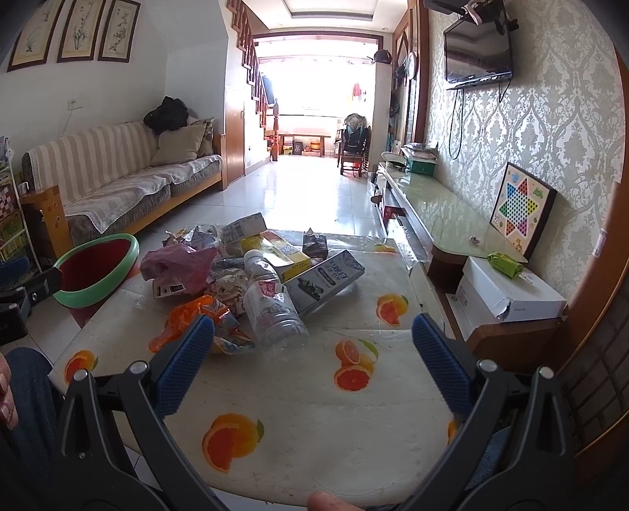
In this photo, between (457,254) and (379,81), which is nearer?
(457,254)

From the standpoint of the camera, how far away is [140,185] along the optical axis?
3.886 feet

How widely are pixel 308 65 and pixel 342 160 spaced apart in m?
2.111

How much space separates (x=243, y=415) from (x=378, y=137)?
3325mm

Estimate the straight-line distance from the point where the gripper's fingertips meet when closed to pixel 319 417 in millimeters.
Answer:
159

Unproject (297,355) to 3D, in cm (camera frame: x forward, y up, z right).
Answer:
(27.8, -13.5, -1.9)

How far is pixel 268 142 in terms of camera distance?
381.2 centimetres

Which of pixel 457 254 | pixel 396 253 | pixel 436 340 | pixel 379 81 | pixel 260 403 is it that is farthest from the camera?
pixel 379 81

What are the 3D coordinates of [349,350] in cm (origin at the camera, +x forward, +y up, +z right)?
(28.6, -13.3, 4.7)

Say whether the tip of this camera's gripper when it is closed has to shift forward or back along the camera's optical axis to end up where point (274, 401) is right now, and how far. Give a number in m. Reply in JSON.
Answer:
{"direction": "forward", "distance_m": 0.089}

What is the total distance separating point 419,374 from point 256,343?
210 millimetres

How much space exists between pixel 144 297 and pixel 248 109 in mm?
3061

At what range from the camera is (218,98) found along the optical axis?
2019mm

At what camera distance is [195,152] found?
1.904 metres

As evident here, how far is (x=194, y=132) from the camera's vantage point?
72.90 inches

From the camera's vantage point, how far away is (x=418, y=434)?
177 mm

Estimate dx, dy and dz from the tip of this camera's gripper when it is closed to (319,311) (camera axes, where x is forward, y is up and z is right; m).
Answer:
(0.220, -0.060, 0.008)

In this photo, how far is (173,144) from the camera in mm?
1807

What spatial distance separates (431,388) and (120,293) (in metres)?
0.507

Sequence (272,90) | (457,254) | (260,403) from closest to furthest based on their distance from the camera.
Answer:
(260,403), (457,254), (272,90)

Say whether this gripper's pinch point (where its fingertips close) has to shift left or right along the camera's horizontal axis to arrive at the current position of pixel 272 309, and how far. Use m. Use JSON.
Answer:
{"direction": "left", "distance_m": 0.045}

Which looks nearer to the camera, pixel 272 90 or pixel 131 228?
pixel 131 228

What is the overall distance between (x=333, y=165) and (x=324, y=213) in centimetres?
219.1

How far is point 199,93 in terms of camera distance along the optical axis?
6.523 ft

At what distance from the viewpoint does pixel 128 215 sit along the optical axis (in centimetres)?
107.6

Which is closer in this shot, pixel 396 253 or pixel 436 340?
pixel 436 340

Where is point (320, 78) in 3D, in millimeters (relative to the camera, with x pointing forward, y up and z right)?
(3589, 3013, 132)
